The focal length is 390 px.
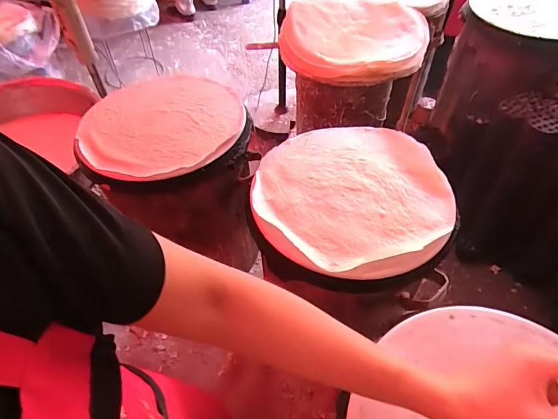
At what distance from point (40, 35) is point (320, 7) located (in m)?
1.72

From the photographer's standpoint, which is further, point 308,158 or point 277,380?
point 277,380

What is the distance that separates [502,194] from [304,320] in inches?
49.33

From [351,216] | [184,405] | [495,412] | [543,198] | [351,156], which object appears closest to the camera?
[495,412]

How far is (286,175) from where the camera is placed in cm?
77.7

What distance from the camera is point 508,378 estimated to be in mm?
316

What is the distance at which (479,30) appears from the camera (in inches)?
49.53

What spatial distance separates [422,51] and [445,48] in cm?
112.2

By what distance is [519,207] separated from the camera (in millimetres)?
1310

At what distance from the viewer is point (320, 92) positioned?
3.462 feet

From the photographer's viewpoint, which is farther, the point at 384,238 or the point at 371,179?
the point at 371,179

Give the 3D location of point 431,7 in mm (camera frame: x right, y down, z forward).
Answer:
(620, -822, 1564)

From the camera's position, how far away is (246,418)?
1.26m

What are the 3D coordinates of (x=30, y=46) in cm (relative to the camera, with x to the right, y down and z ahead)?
(-122.2, -80.0, 192.0)

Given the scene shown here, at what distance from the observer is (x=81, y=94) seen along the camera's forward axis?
122.0cm

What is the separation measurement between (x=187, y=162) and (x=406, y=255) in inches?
18.28

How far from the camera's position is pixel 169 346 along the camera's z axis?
1.44 meters

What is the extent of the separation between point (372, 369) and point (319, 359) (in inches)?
1.81

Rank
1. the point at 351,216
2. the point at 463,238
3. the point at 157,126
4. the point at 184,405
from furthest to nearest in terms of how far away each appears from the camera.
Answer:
the point at 463,238
the point at 157,126
the point at 351,216
the point at 184,405

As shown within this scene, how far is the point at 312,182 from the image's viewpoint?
75.3cm

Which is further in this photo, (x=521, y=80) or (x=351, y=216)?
(x=521, y=80)

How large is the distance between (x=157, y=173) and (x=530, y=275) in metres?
1.32

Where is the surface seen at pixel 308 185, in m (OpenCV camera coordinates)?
(0.056, -0.047, 0.750)
